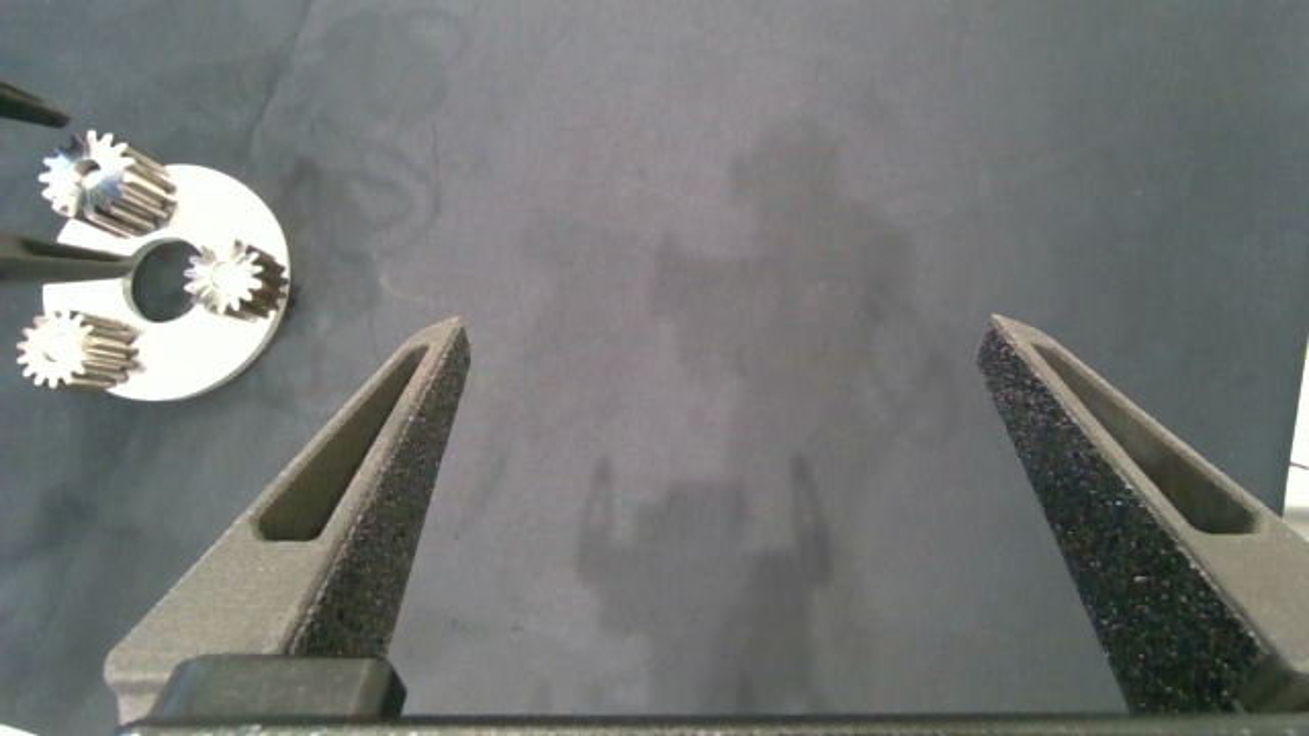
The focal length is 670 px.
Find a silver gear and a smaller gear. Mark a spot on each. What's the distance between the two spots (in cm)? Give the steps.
Silver gear: at (111, 191), depth ~ 35.1 cm
Smaller gear: at (74, 350), depth ~ 33.4 cm
Difference across the image ~ 8.6 cm
Depth difference = 35.1 - 33.4 = 1.7 cm
Straight-line distance = sqrt(difference across the image**2 + depth difference**2) = sqrt(8.6**2 + 1.7**2) = 8.8 cm
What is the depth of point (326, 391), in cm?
37.7
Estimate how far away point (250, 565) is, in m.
0.073
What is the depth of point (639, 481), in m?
0.365
